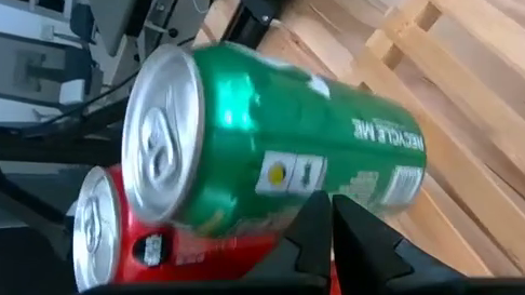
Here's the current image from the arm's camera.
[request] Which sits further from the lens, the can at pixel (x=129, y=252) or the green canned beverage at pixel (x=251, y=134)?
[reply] Of the green canned beverage at pixel (x=251, y=134) and the can at pixel (x=129, y=252), the more distant from the viewpoint is the can.
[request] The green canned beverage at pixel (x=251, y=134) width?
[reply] A grasp on the green canned beverage at pixel (x=251, y=134) requires a jaw opening of about 0.056 m.
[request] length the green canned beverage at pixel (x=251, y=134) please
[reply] In the real world, the longest dimension of the green canned beverage at pixel (x=251, y=134) is about 0.125 m.
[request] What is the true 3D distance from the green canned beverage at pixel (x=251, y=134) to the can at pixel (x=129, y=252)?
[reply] The actual distance between the green canned beverage at pixel (x=251, y=134) and the can at pixel (x=129, y=252) is close to 0.071 m.
